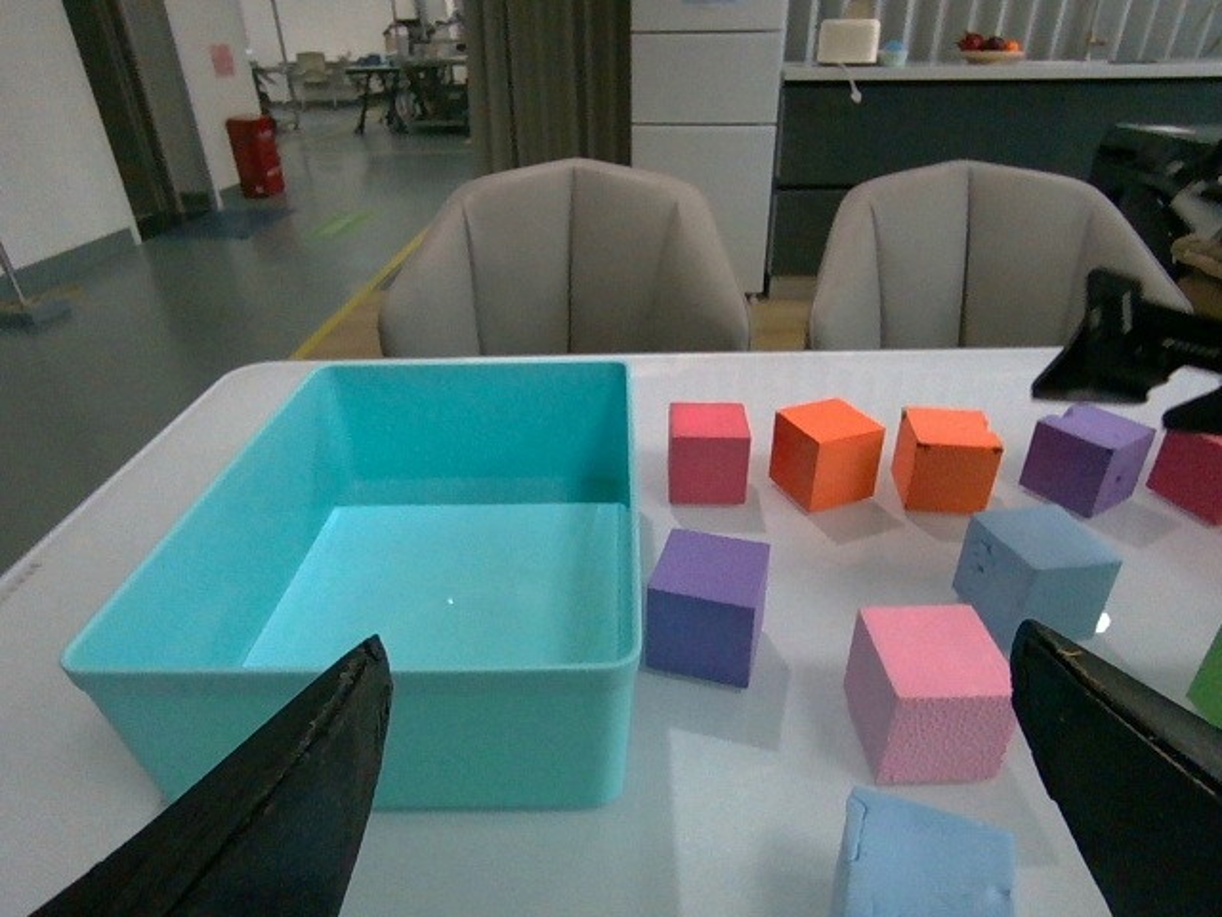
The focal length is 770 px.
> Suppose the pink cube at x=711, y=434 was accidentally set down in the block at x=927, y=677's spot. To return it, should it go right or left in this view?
Left.
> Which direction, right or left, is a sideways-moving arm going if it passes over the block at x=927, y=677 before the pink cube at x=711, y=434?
Left.
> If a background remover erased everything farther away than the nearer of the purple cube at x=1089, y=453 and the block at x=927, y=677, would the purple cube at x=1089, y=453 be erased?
Yes.
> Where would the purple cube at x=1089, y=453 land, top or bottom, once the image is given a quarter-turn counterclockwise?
Top.
